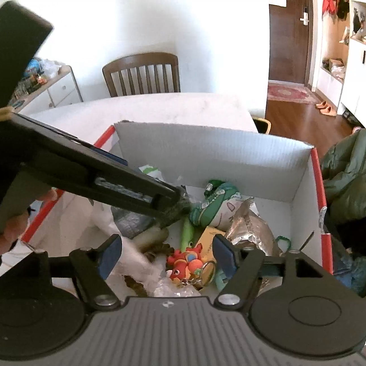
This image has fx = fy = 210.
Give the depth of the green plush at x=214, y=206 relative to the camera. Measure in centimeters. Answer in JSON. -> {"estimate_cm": 25.2}
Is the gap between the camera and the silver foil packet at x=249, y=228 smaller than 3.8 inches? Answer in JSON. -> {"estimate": false}
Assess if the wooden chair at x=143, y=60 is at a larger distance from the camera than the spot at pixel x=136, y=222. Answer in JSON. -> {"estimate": true}
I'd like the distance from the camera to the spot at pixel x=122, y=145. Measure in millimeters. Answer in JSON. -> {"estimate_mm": 314}
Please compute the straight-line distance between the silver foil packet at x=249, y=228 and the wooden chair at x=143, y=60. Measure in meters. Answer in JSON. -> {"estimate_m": 1.137}
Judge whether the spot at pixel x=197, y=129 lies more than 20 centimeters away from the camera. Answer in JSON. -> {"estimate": true}
